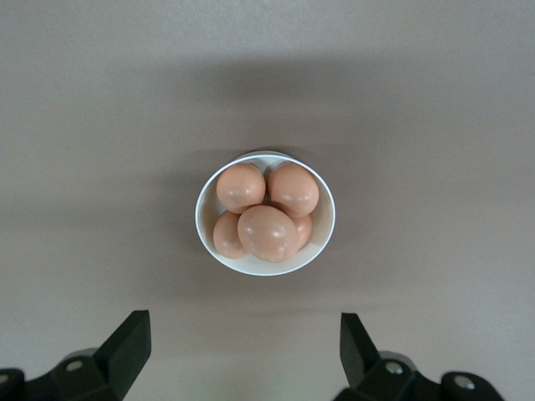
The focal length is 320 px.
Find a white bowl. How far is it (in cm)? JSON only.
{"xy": [209, 209], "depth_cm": 28.7}
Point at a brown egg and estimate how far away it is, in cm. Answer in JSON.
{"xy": [268, 233], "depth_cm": 24.8}
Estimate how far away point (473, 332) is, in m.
0.417
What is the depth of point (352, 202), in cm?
32.2
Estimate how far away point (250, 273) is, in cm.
30.1
